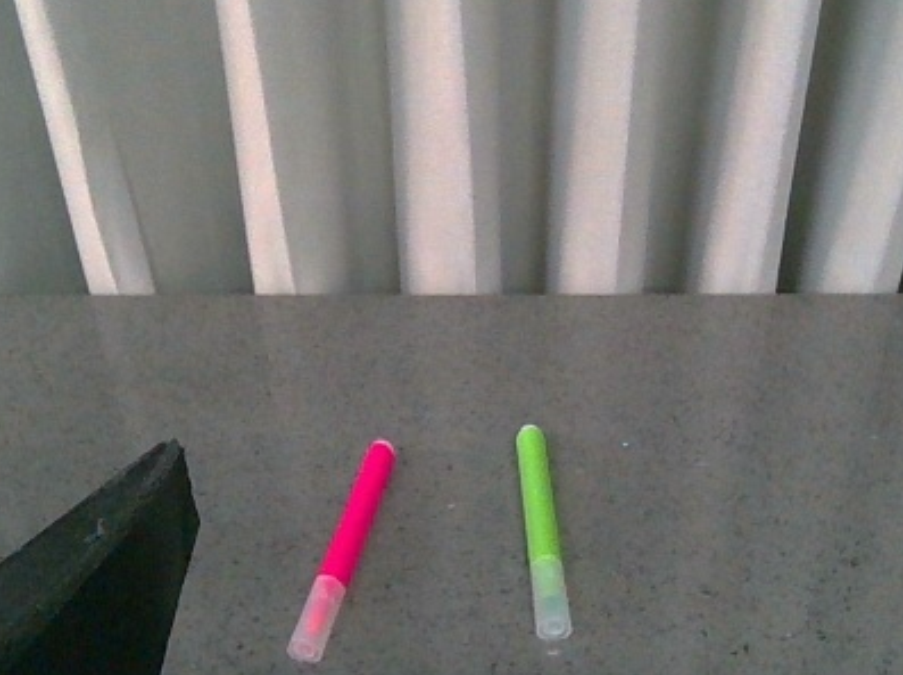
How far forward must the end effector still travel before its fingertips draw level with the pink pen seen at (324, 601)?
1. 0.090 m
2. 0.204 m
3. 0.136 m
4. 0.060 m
2
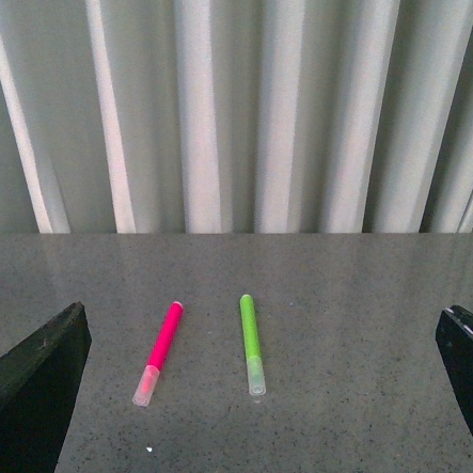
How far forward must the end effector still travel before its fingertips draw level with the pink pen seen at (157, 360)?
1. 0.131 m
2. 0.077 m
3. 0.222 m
3
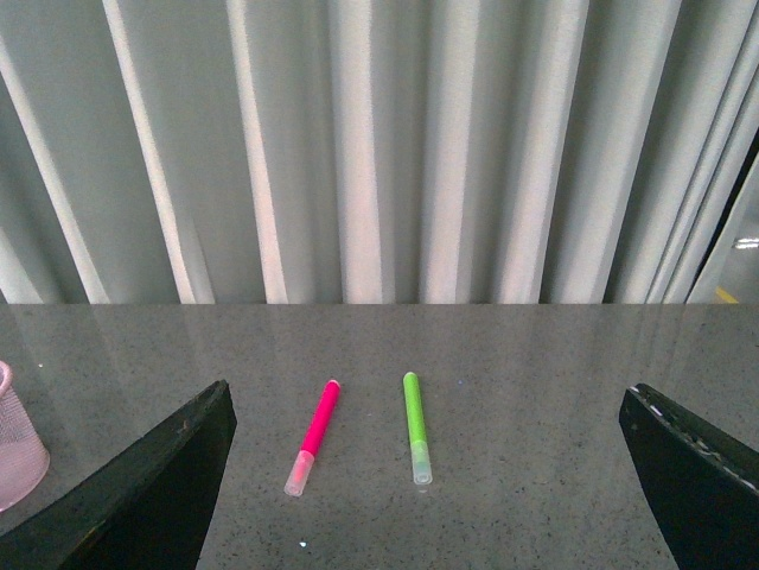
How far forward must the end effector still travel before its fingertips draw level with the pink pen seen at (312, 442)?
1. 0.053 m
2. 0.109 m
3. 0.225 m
3
